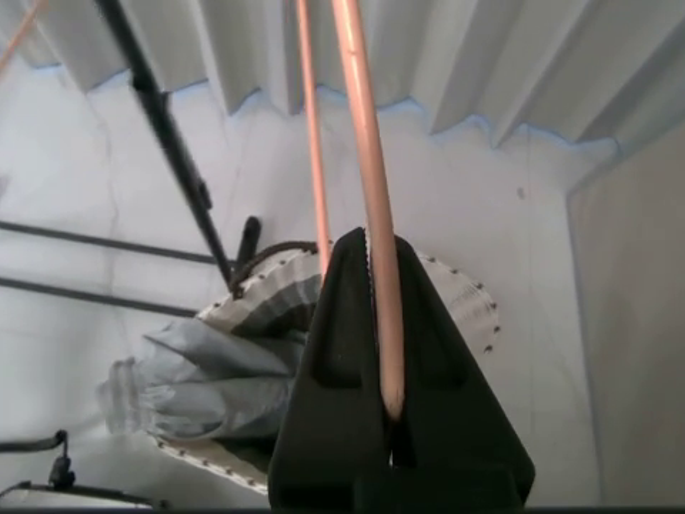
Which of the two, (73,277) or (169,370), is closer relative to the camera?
(169,370)

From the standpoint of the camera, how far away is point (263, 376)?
2.679 ft

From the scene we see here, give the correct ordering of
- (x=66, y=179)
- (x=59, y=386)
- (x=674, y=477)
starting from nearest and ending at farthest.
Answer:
(x=674, y=477) → (x=59, y=386) → (x=66, y=179)

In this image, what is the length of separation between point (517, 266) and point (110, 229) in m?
1.081

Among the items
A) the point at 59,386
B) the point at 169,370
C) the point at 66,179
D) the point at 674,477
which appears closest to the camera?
the point at 169,370

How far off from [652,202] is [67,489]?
1.295 metres

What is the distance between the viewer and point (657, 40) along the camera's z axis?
3.272 feet

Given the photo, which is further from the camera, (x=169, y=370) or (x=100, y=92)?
(x=100, y=92)

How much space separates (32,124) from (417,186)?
1108mm

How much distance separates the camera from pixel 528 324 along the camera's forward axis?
1.184m

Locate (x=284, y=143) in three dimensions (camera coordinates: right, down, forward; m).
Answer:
(-0.165, -0.326, 1.312)

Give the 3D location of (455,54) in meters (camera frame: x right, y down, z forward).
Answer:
(0.262, -0.466, 1.056)

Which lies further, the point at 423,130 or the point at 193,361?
the point at 423,130

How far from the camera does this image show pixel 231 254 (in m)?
1.177

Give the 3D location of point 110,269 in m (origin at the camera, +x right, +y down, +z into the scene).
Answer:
(-0.585, 0.031, 1.138)

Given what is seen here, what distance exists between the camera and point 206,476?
0.992m

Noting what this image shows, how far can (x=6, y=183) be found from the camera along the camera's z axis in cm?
119.5

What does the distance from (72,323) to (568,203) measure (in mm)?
1363

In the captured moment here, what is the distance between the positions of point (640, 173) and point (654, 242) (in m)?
0.179

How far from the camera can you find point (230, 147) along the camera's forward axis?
4.240ft

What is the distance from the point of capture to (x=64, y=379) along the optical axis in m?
1.036

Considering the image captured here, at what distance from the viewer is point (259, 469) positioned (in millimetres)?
718

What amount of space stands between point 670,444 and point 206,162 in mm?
1262
